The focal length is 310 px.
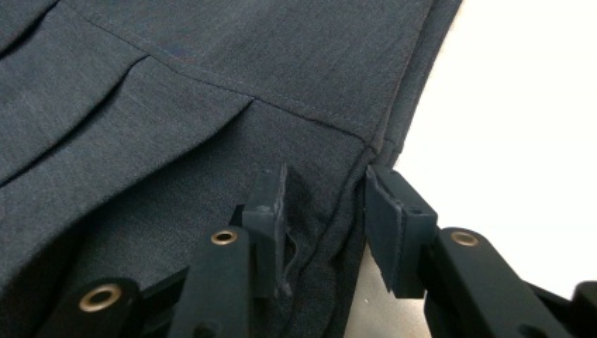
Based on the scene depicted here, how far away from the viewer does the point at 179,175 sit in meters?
0.135

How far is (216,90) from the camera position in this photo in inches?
6.27

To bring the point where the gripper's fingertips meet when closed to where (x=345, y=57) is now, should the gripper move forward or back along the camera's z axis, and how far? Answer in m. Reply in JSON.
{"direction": "forward", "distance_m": 0.041}

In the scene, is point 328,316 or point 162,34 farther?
point 162,34

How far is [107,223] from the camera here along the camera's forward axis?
126mm

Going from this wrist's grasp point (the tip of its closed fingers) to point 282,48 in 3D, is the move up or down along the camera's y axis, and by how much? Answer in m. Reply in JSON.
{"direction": "up", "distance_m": 0.071}

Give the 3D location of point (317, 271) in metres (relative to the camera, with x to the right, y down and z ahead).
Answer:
(0.006, 0.033, 0.098)

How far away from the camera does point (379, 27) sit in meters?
0.161

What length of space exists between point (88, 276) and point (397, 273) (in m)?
0.116

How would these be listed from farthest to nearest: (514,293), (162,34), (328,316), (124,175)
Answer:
(162,34) → (124,175) → (328,316) → (514,293)

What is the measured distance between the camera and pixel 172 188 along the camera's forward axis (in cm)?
13.1

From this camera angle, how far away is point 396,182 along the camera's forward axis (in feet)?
0.281

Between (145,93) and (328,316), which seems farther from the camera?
(145,93)

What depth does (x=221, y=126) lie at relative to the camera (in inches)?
5.67

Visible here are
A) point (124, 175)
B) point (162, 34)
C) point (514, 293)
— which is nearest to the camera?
point (514, 293)

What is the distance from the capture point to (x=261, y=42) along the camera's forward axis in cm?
16.7

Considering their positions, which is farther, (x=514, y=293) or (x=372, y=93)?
(x=372, y=93)

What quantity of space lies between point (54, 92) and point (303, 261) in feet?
0.593

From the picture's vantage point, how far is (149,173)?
0.133 meters

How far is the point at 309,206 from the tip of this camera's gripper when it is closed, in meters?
0.009

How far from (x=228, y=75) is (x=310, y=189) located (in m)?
0.084

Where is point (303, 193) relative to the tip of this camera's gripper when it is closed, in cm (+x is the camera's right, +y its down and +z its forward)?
(-0.7, 0.3, 0.4)

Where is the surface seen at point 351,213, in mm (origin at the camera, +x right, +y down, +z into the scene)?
(18, 16, 106)

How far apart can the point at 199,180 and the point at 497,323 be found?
114 millimetres

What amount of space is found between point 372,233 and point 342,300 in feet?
0.082

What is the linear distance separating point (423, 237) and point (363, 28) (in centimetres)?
12.9

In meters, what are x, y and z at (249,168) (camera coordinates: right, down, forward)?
(-0.020, 0.000, 0.131)
